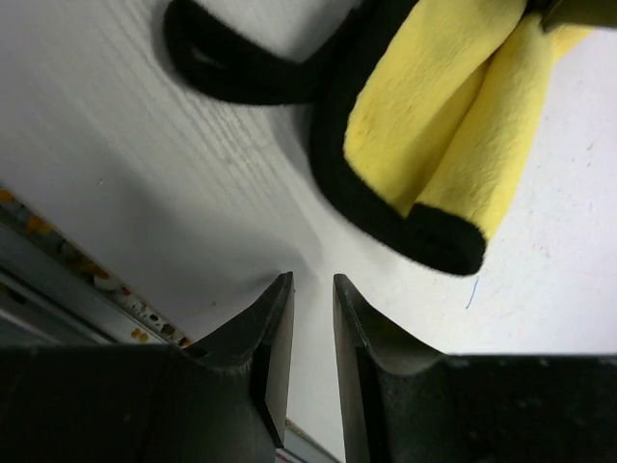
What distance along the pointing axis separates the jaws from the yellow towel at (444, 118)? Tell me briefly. Approx. 4.9 cm.
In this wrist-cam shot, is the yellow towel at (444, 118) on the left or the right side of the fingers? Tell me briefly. Right, I think.
